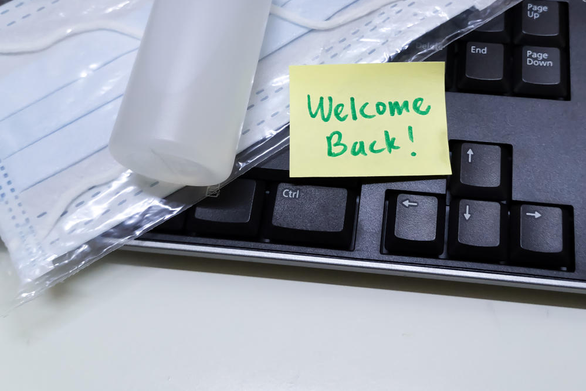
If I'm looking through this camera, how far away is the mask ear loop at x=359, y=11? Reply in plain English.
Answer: Looking through the camera, the mask ear loop at x=359, y=11 is about 23.9 cm away.
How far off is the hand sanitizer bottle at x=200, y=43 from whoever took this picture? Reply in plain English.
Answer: As far as I can tell, the hand sanitizer bottle at x=200, y=43 is 20.4 cm from the camera.
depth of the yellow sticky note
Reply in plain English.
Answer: The estimated depth of the yellow sticky note from the camera is 22.9 cm.
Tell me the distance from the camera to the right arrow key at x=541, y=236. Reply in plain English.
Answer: The estimated depth of the right arrow key at x=541, y=236 from the camera is 21.4 cm.
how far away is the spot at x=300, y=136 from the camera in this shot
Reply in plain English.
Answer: The camera is separated from the spot at x=300, y=136 by 22.6 cm.
